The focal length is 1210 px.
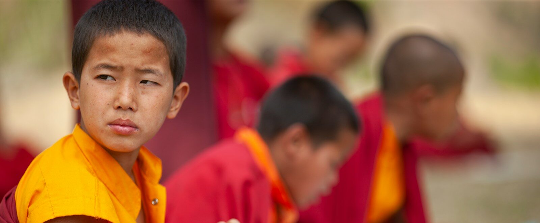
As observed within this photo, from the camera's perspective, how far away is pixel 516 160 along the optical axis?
9977 millimetres

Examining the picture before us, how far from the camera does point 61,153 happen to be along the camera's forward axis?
2086 mm

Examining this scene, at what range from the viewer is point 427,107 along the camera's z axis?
207 inches

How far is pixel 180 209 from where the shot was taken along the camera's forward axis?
3244 mm

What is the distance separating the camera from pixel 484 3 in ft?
54.5

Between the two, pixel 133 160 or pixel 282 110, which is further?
pixel 282 110

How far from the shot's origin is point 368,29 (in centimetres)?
833

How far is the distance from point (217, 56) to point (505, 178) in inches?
128

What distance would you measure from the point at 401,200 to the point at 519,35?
10.8m

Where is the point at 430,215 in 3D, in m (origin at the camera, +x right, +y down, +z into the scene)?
(1.01, 0.65, 7.57)

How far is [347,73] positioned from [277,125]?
10.7 meters

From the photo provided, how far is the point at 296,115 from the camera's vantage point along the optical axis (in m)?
4.12

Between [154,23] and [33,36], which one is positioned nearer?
[154,23]

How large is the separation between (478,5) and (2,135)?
11762mm

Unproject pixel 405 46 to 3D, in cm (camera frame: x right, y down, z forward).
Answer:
(59, -29, 530)

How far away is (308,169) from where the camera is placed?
4.04 m

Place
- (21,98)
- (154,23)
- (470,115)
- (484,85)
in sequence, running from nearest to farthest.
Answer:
(154,23) → (21,98) → (470,115) → (484,85)

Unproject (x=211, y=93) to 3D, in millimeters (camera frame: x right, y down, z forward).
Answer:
(-220, -69, 4539)

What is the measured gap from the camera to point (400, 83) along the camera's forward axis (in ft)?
17.5

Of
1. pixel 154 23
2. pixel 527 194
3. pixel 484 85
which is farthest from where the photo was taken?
pixel 484 85

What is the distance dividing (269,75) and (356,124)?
16.0 ft

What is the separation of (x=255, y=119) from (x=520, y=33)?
34.1 feet

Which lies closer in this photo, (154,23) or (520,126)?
(154,23)
